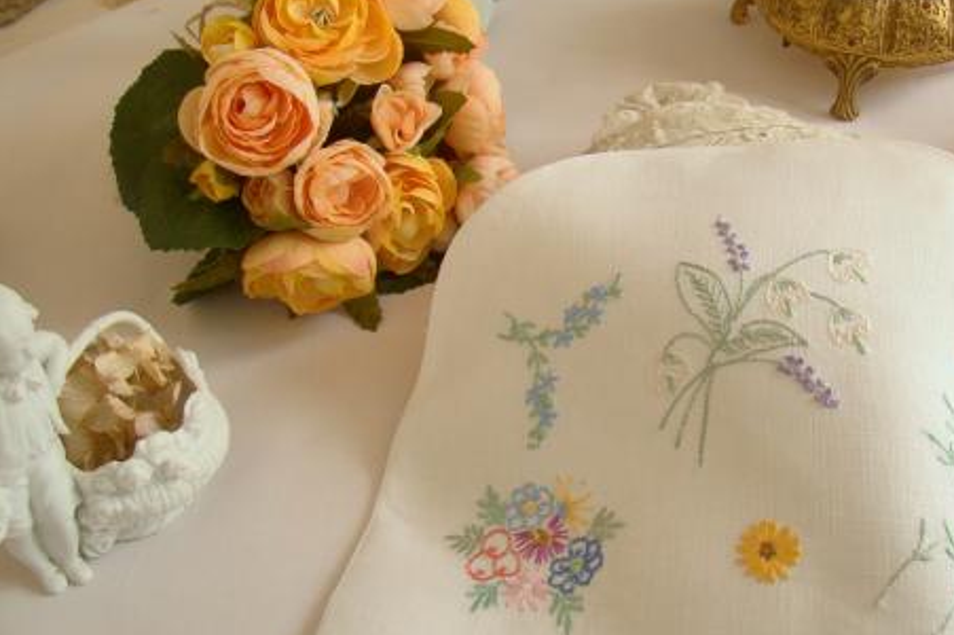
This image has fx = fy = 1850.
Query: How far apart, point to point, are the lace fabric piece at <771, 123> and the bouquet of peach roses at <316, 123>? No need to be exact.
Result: 9 inches
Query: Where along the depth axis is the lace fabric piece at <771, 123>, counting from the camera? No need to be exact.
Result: 37 inches
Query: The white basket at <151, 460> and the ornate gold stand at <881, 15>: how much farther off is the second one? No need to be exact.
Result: 9 inches
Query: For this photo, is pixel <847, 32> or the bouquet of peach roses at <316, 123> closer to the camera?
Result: the bouquet of peach roses at <316, 123>
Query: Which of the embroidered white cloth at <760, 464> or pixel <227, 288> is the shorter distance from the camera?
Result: the embroidered white cloth at <760, 464>
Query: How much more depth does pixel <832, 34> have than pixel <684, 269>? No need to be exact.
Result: 10 inches
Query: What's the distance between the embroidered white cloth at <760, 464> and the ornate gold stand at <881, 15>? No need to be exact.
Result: 14 inches
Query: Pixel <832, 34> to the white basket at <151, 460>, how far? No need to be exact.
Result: 18 inches
